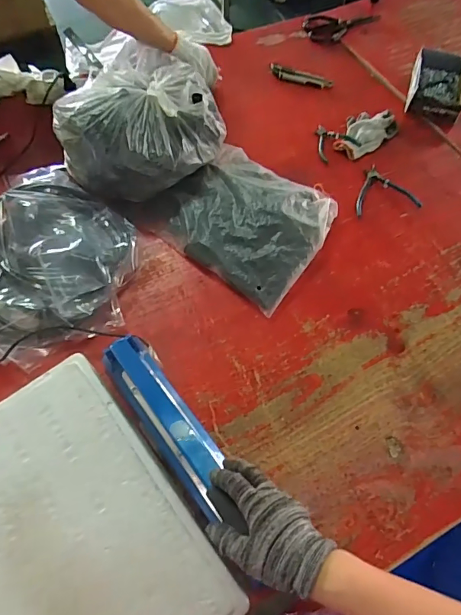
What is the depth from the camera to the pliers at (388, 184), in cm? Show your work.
Edges: (355, 204), (422, 204)
Real span across the line of sight ~ 14.3 cm
Apparent span = 422 - 355 = 67 px
Focal length ~ 430 px
Depth = focal length * real span / apparent span = 430 * 14.3 / 67 = 91.8 cm
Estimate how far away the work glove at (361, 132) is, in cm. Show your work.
Edges: (333, 148), (395, 119)
Real span across the line of sight ~ 16.0 cm
Apparent span = sqrt((395 - 333)**2 + (148 - 119)**2) = 68 px
Depth = focal length * real span / apparent span = 430 * 16.0 / 68 = 101.2 cm
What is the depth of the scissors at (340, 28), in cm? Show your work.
Edges: (305, 19), (378, 20)
Real span across the line of sight ~ 20.5 cm
Apparent span = sqrt((378 - 305)**2 + (20 - 19)**2) = 73 px
Depth = focal length * real span / apparent span = 430 * 20.5 / 73 = 120.8 cm
